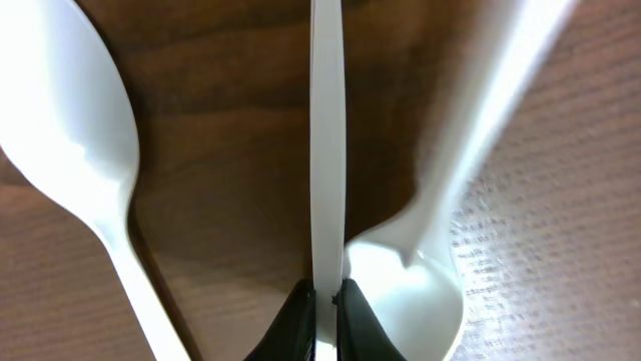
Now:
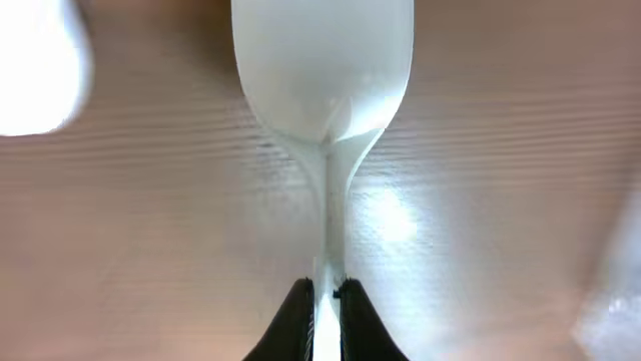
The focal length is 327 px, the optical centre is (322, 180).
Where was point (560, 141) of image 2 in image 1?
[559, 261]
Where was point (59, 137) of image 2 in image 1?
out of view
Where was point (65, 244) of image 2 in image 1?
out of view
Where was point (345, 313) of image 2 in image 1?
on the gripper
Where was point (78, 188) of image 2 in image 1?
out of view
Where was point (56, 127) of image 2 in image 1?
out of view
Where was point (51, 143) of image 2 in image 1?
out of view
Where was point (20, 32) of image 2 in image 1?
out of view
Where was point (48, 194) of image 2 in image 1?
out of view
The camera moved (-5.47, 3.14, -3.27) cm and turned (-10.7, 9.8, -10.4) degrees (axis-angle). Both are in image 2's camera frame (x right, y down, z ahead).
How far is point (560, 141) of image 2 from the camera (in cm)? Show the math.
Match in image 1: (559, 261)
Lens distortion: small
Corrected for the turn = (559, 261) rotated by (10.7, -9.8, 10.4) degrees = (466, 225)
Disparity in x = 466 − 560 = -94 px
Pixels from centre = 466 − 322 = 144 px
Depth = (focal length × move right − pixels from centre × move ahead) ÷ disparity = (327 × (-5.47) − 144 × (-3.27)) ÷ (-94) = (-1788.69 − (-470.88)) ÷ (-94) = -1317.81 ÷ (-94) = 14.0 cm
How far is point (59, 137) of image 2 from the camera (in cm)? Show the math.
Match in image 1: out of view, so can't triangulate
Depth ≈ 13.2 cm
